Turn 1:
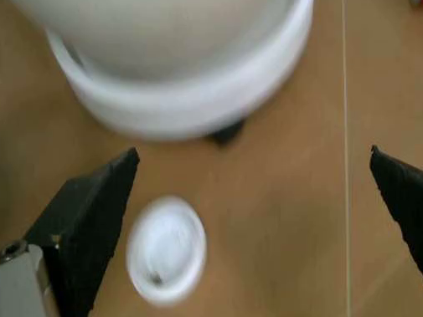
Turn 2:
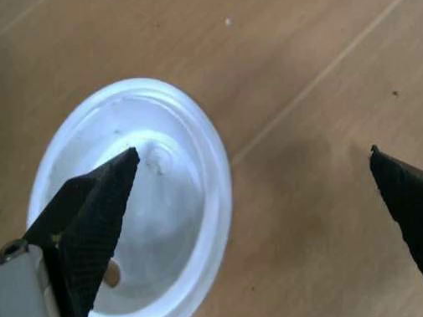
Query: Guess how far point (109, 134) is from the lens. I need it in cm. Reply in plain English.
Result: 15.4 cm from the camera.
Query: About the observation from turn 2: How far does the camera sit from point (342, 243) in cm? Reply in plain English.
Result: 13.8 cm or so.
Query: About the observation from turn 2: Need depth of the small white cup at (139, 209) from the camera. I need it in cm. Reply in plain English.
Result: The camera is 15.3 cm from the small white cup at (139, 209).
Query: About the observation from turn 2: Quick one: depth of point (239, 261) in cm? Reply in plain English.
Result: 14.2 cm.
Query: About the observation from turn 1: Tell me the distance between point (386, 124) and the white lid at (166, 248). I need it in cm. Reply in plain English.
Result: They're about 32.9 cm apart.
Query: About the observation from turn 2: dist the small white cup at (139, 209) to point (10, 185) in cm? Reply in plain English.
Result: Best guess: 7.9 cm.
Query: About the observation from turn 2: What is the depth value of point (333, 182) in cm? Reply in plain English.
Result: Looks like 14.5 cm.
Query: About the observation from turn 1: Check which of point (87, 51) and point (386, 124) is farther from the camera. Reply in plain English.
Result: Farther: point (386, 124)
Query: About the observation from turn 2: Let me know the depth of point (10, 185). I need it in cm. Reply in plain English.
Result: The camera is 16.4 cm from point (10, 185).
